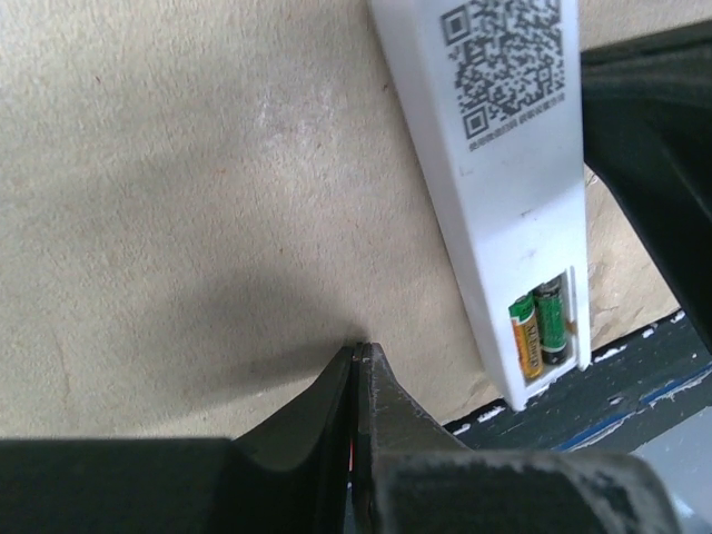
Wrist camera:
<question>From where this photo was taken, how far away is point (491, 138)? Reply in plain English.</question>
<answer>Along the camera's viewing axis, point (491, 138) is 0.100 metres out.</answer>
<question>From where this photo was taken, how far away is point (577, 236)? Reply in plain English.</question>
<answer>Along the camera's viewing axis, point (577, 236) is 0.129 metres out.</answer>
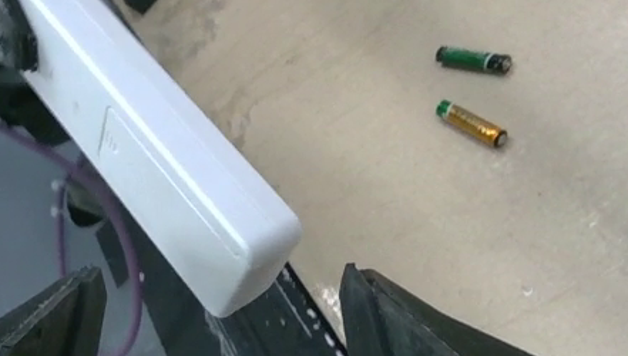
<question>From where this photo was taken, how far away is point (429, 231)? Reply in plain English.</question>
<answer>Along the camera's viewing axis, point (429, 231) is 0.358 metres out.</answer>
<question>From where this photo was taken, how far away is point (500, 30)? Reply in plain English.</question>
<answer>Along the camera's viewing axis, point (500, 30) is 0.374 metres out.</answer>
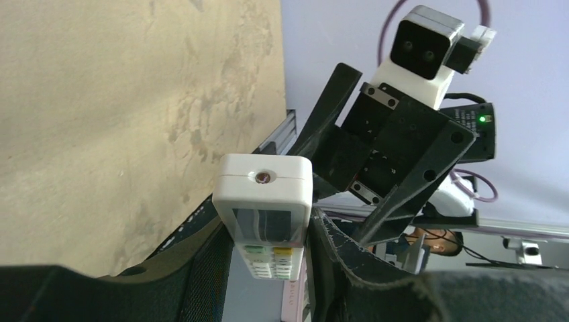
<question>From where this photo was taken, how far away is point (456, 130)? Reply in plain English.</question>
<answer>Along the camera's viewing axis, point (456, 130) is 0.200 metres out.</answer>
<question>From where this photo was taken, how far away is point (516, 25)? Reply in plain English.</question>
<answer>Along the camera's viewing axis, point (516, 25) is 0.578 metres out.</answer>
